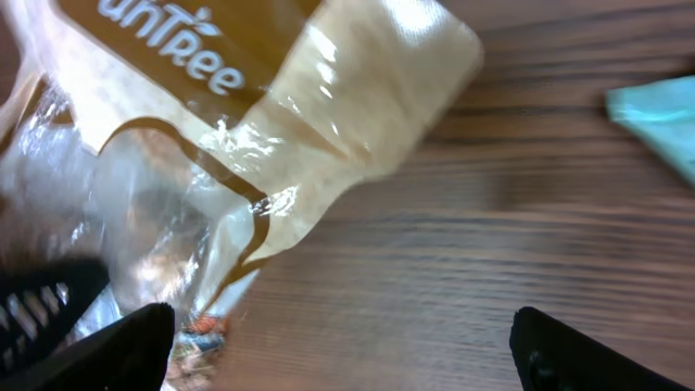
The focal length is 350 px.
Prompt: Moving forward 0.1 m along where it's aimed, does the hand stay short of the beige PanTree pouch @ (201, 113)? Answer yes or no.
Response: No

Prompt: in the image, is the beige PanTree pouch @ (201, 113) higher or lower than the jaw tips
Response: The beige PanTree pouch @ (201, 113) is higher in the image.

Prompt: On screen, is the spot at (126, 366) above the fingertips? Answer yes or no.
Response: No.

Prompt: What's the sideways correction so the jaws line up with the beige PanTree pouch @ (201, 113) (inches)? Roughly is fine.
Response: Roughly 2 in to the left.

